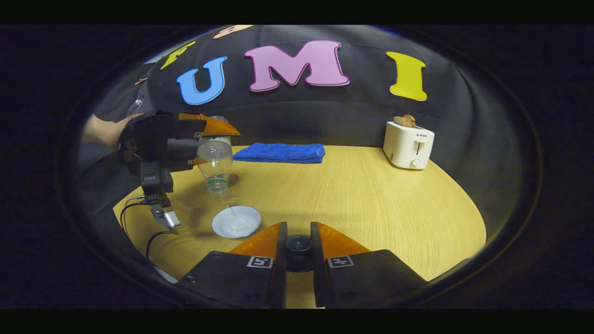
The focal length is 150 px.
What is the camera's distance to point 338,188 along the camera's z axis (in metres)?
0.384

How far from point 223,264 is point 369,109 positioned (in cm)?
66.6

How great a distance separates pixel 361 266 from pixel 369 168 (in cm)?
46.1

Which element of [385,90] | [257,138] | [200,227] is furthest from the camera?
[257,138]

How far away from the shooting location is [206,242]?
24.2 centimetres

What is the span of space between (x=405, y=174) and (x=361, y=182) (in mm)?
181

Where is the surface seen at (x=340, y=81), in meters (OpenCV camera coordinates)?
(0.173, -0.422, 0.435)

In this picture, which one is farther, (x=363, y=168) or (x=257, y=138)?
(x=257, y=138)

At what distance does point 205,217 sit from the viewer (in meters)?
0.311

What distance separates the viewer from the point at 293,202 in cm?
34.9

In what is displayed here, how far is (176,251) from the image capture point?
0.688ft

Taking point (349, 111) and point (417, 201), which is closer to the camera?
point (417, 201)

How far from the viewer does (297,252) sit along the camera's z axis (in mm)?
105

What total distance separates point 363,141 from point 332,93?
0.277m

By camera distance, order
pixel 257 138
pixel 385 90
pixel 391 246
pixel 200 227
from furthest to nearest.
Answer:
pixel 257 138 > pixel 385 90 > pixel 200 227 > pixel 391 246

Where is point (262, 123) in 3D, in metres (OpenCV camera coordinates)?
(-0.143, -0.305, 0.642)

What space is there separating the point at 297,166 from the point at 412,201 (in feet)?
1.231

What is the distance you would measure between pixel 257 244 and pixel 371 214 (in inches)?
10.42

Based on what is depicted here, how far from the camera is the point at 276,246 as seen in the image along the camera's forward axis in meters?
0.098

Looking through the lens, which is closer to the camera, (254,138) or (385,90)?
(385,90)

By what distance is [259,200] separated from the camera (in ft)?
1.192

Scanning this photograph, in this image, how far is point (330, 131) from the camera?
61.7 centimetres

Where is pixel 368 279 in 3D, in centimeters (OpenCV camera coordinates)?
(3.6, 5.3, 5.2)
